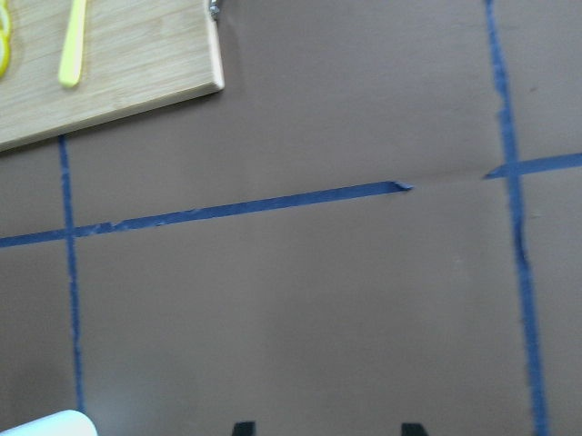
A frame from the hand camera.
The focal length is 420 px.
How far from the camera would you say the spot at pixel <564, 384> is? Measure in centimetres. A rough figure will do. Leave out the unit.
31

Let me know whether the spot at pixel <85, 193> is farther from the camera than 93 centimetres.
No

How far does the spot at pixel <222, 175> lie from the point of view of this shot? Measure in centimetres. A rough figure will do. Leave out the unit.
37

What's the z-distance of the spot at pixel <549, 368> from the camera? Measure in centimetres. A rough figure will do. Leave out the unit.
31

